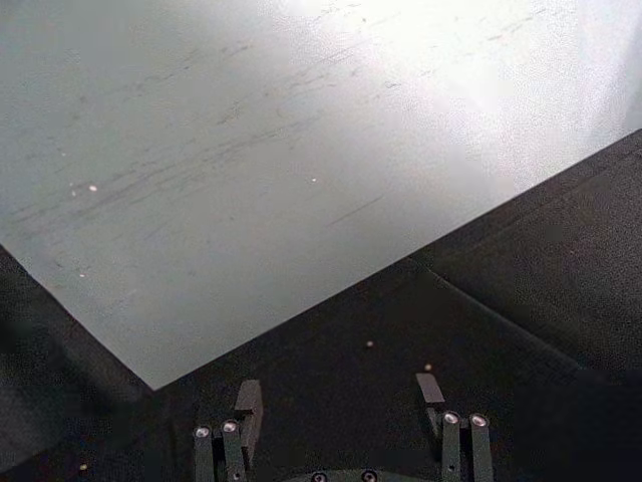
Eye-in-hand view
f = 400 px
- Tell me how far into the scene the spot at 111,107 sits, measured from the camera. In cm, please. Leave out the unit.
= 56.5
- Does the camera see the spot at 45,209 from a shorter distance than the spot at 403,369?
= no
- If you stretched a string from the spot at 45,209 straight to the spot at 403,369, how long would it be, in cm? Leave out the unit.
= 56.1
